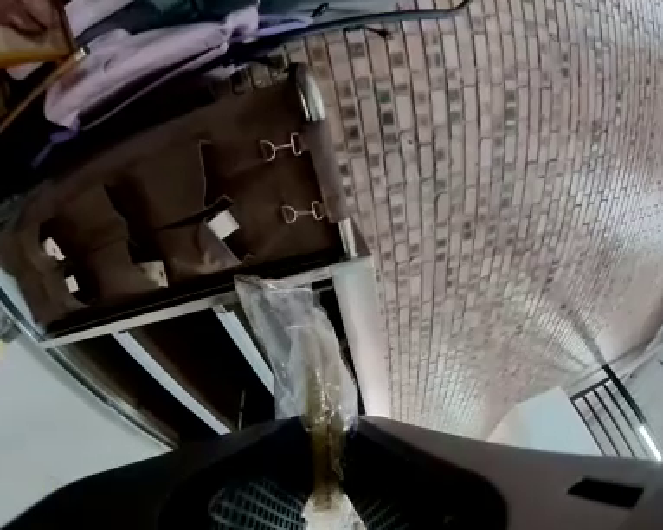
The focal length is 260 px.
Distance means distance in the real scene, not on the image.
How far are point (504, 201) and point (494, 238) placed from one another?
17.1 cm

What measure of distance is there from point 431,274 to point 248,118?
1006 millimetres

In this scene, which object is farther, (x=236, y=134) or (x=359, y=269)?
(x=359, y=269)

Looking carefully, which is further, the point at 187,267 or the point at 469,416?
the point at 469,416

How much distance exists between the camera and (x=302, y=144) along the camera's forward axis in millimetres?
342

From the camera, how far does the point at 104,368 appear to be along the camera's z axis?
668mm

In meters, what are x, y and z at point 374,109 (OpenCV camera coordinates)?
(0.137, -0.492, 0.759)

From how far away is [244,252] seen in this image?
43.9 centimetres

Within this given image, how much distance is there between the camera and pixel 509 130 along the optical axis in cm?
81.4

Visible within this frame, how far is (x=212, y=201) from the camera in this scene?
347mm

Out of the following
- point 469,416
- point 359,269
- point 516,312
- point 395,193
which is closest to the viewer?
point 359,269

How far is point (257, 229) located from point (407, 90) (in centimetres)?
69.0

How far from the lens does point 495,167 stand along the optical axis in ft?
2.91

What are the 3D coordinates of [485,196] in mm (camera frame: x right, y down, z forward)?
(616, -280, 949)

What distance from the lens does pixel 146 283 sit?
16.42 inches

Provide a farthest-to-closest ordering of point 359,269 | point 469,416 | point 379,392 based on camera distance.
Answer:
point 469,416
point 379,392
point 359,269

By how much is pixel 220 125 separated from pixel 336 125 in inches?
20.75

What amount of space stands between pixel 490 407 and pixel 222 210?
113.28 inches

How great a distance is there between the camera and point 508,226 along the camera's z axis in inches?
40.65

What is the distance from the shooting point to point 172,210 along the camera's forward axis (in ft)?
1.16

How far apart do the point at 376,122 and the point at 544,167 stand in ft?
2.49

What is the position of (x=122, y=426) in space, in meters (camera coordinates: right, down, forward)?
(-0.818, 0.621, 0.736)

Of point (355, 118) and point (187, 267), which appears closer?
point (187, 267)
